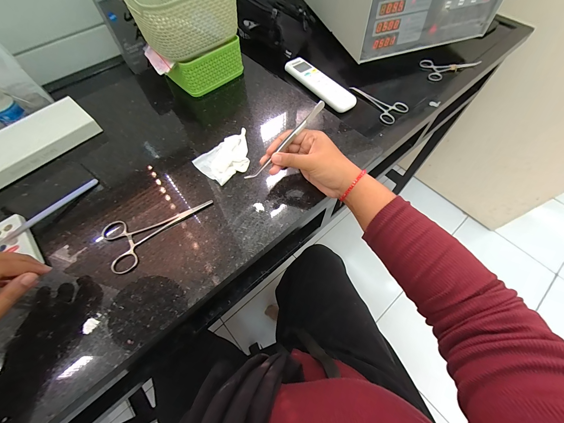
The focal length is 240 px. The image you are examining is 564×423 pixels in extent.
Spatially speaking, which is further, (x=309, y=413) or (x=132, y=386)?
(x=132, y=386)

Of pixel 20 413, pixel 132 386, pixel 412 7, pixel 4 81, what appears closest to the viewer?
pixel 20 413

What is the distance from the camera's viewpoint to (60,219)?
0.352 meters

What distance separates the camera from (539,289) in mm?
1017

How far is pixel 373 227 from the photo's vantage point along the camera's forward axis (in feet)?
0.990

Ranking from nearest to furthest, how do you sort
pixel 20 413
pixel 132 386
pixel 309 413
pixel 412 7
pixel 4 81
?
pixel 309 413, pixel 20 413, pixel 132 386, pixel 4 81, pixel 412 7

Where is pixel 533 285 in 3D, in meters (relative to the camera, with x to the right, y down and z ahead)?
(1.080, 0.320, 1.032)

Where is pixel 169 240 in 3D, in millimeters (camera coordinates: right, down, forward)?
(-153, 40, 323)

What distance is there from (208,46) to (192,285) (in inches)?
15.32

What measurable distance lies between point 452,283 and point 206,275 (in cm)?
27.4

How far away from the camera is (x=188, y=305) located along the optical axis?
0.928 ft

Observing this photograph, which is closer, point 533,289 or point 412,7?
point 412,7

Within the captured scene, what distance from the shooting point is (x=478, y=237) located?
1.130 metres

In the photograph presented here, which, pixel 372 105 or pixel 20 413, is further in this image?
pixel 372 105

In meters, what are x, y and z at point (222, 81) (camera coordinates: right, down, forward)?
(-0.118, -0.255, 0.471)

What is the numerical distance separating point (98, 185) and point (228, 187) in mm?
202

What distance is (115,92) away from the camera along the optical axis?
44.2cm

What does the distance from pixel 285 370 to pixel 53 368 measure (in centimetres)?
24.8

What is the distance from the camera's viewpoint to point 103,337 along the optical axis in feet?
0.880

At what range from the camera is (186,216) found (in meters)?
0.341

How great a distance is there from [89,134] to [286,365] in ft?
1.536

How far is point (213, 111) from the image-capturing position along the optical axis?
0.441 meters

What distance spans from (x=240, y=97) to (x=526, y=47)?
32.96 inches
